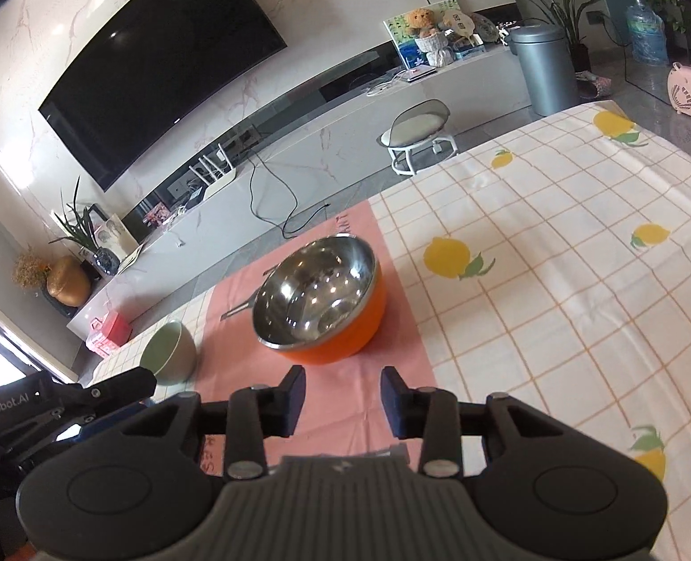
**depth of the point at [203, 280]
(Unit: millimeters)**
approx. 1582 millimeters

**depth of the point at [253, 340]
(Unit: millimeters)**
approx. 389 millimeters

**depth of the point at [381, 128]
(Unit: millimeters)**
approx. 1293 millimeters

